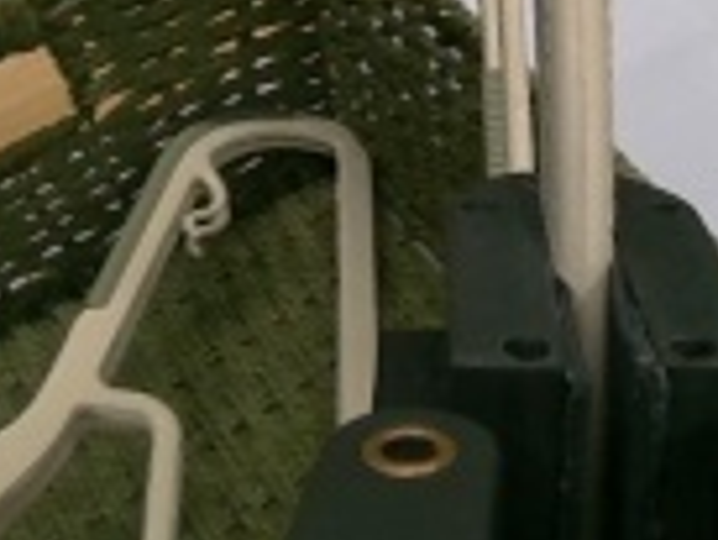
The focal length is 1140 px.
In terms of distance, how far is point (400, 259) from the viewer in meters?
0.385

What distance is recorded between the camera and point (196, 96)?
37.1 centimetres

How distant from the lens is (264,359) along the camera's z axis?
1.198ft

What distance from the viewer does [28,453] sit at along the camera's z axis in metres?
0.270

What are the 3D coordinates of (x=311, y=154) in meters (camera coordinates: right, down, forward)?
(-0.016, -0.042, 0.410)

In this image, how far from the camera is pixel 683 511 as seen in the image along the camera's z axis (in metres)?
0.079

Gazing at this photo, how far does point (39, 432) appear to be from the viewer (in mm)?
273

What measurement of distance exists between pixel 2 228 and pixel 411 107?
0.431 ft

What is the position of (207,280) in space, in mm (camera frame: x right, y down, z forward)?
(-50, 3, 386)

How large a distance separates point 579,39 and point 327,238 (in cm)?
30.8

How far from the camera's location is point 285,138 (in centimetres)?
39.1

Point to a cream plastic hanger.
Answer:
[573, 23]

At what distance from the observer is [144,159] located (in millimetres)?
377
